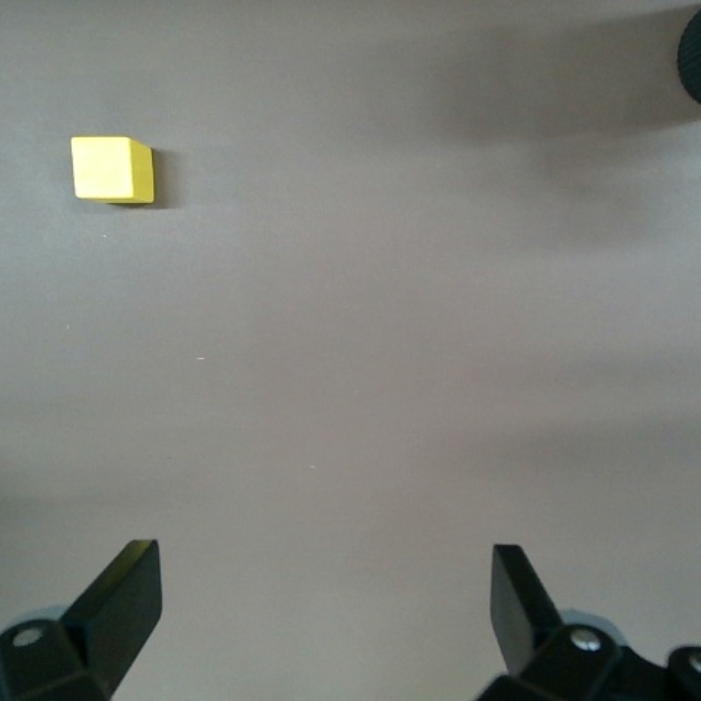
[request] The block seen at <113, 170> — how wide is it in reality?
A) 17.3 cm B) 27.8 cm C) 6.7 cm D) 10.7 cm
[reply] C
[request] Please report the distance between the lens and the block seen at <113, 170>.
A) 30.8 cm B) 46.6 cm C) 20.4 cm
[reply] B
